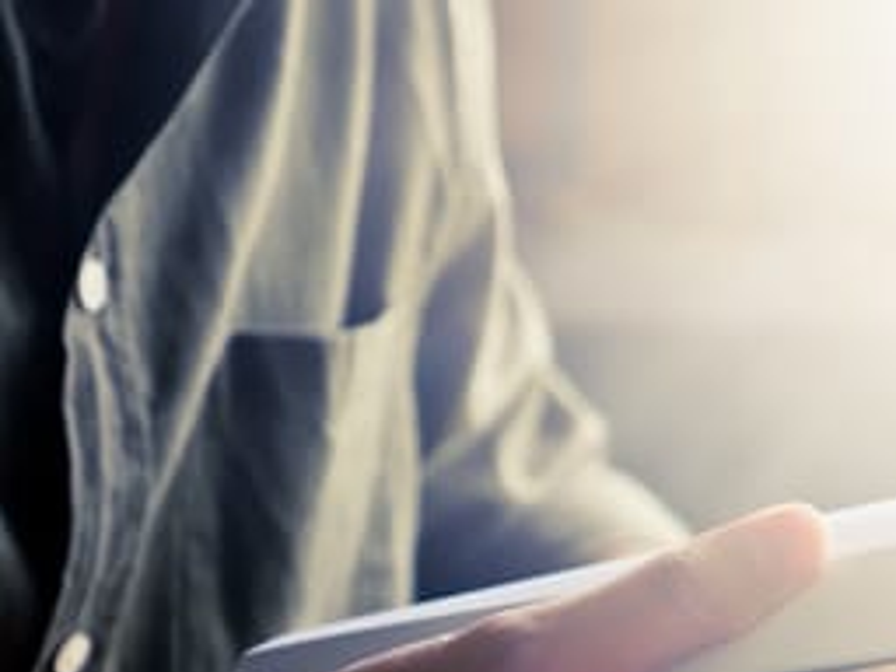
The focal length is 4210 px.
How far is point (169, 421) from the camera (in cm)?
131.7
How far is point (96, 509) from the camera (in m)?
1.26
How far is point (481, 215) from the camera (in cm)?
149.9
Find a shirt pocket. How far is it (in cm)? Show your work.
Location: (306, 477)
Edges: (267, 635), (341, 330)
Apparent span = √((341 − 267)² + (635 − 330)²) = 314 px
Physical span ≈ 10.2 cm
Depth = focal length × physical span ÷ apparent span = 4210 × 10.2 ÷ 314 = 136.8 cm
